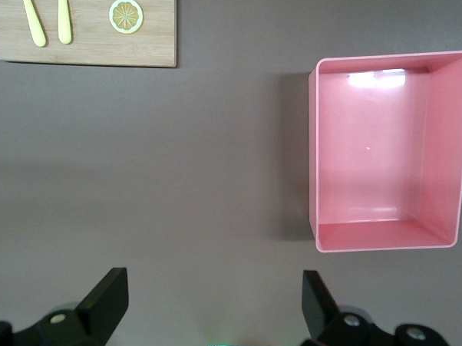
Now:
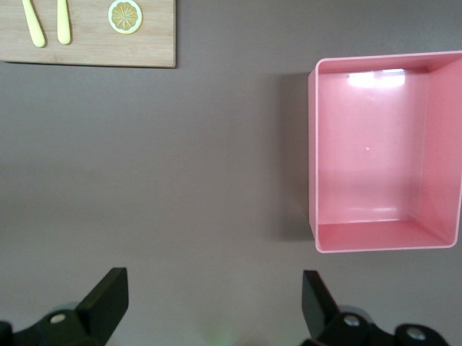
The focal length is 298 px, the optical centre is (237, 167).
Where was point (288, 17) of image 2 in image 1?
[289, 17]
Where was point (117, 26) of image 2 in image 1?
[118, 26]
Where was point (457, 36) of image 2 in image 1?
[458, 36]
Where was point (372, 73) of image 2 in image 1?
[372, 73]
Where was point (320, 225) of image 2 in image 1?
[320, 225]
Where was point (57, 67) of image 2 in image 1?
[58, 67]
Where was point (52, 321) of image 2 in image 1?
on the gripper
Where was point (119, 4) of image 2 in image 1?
[120, 3]
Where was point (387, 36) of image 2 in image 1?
[387, 36]
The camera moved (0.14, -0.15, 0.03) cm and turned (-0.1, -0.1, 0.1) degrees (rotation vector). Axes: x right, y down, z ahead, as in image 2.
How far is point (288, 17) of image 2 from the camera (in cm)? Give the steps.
Match in image 1: (289, 17)
Lens distortion: small
Without the rotation = (289, 17) rotated by (0.1, 0.1, -0.1) degrees = (289, 16)
Parallax in x = 289 - 288 = 1 px, too small to triangulate
Depth ≈ 52.4 cm
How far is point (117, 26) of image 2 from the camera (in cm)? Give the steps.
Match in image 1: (118, 26)
Lens distortion: small
Without the rotation = (118, 26) rotated by (0.1, 0.1, -0.1) degrees = (118, 26)
Parallax in x = 118 - 117 = 1 px, too small to triangulate
Depth ≈ 53.1 cm
